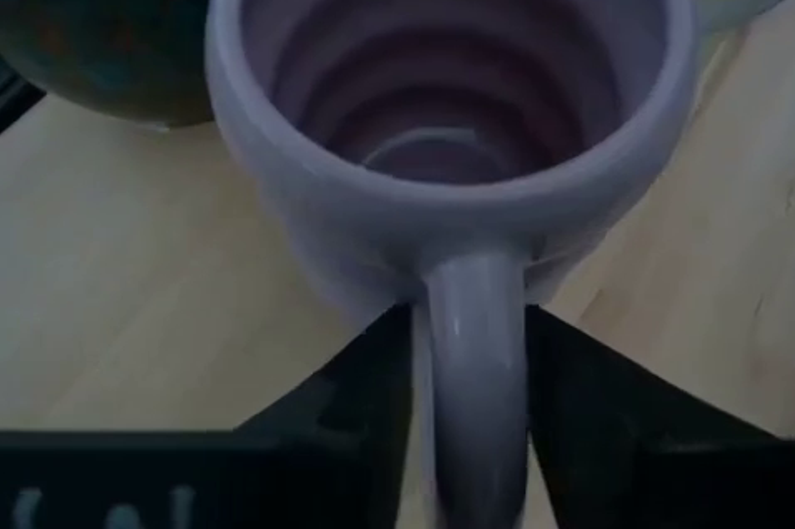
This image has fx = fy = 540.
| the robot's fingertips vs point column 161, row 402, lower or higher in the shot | higher |
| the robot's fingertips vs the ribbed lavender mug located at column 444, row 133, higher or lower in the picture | lower |
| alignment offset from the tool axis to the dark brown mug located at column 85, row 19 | 9 cm left; 6 cm up |
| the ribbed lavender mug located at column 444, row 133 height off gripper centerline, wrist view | 3 cm up |
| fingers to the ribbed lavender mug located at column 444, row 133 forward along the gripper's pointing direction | 7 cm |
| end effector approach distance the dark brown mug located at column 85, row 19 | 3 cm |
